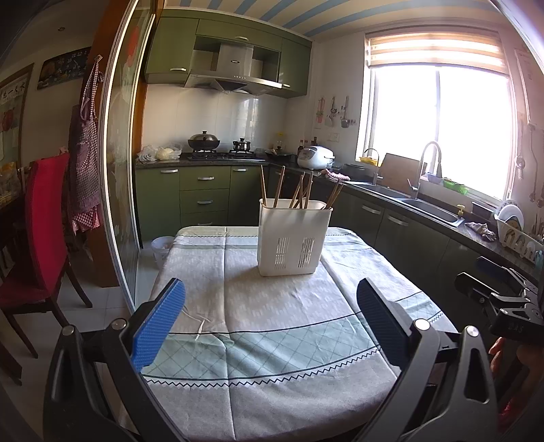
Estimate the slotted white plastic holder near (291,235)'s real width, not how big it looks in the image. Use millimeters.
140
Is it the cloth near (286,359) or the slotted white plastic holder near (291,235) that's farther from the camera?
slotted white plastic holder
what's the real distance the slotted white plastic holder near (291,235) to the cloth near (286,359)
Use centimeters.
23.5
